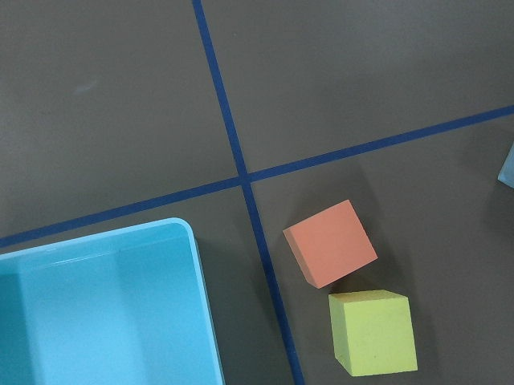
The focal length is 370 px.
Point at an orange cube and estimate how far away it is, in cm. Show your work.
Location: (331, 245)
Opposite edges: (315, 215), (345, 274)
Apparent size = √((345 − 315)² + (274 − 215)²) = 66 px
Real size ≈ 6.0 cm
Distance from the camera = focal length × real size ÷ apparent size = 370 × 6.0 ÷ 66 = 33.6 cm
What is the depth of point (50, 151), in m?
0.398
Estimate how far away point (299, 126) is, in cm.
41.5
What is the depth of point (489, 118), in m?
0.427
